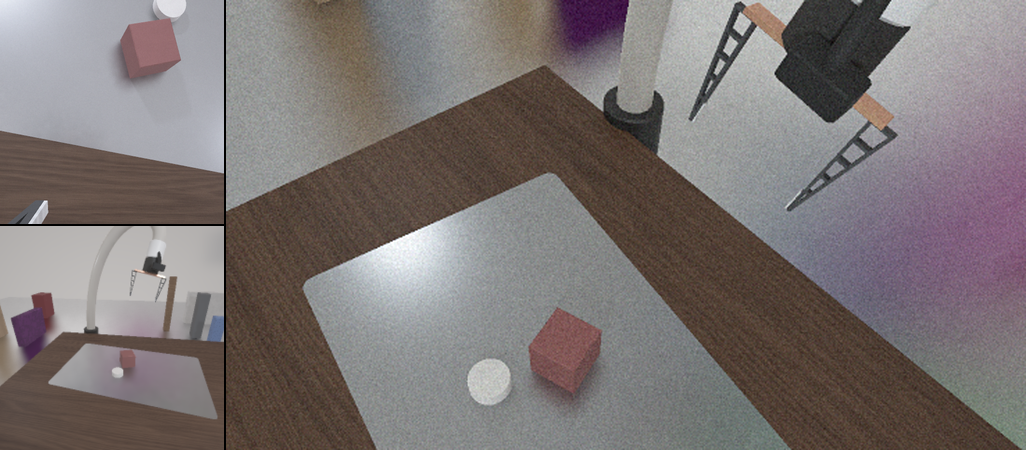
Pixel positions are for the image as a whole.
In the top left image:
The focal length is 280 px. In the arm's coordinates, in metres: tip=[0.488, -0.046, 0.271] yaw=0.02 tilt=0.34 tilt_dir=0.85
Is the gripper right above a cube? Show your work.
Cube: pixel (150, 47)
Spot straight below the gripper: (99, 166)
Offset right in the picture ≈ 0.050 m
Offset up in the picture ≈ 0.139 m
Picture right, in the arm's axes = (cos(yaw), sin(yaw)) = (cos(0.02), sin(0.02)) = (1.000, 0.020)
Picture up, in the arm's axes = (-sin(yaw), cos(yaw)) = (-0.020, 1.000)
Move = offset right × picture right + offset up × picture up = 0.050 × (1.000, 0.020) + 0.139 × (-0.020, 1.000) = (0.047, 0.140) m
Target = tip + move = (0.488, -0.046) + (0.047, 0.140) = (0.535, 0.094) m
Length of the move = √(0.047² + 0.140²) = 0.148 m
Lined up (within 0.02 m)? 0.148 ≥ 0.02, so no
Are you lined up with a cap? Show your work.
Cap: pixel (169, 4)
Spot straight below the gripper: (99, 166)
Offset right in the picture ≈ 0.089 m
Offset up in the picture ≈ 0.214 m
Picture right, in the arm's axes = (cos(yaw), sin(yaw)) = (cos(0.02), sin(0.02)) = (1.000, 0.020)
Picture up, in the arm's axes = (-sin(yaw), cos(yaw)) = (-0.020, 1.000)
Move = offset right × picture right + offset up × picture up = 0.089 × (1.000, 0.020) + 0.214 × (-0.020, 1.000) = (0.085, 0.216) m
Target = tip + move = (0.488, -0.046) + (0.085, 0.216) = (0.573, 0.170) m
Length of the move = √(0.085² + 0.216²) = 0.232 m
Lined up (within 0.02 m)? 0.232 ≥ 0.02, so no
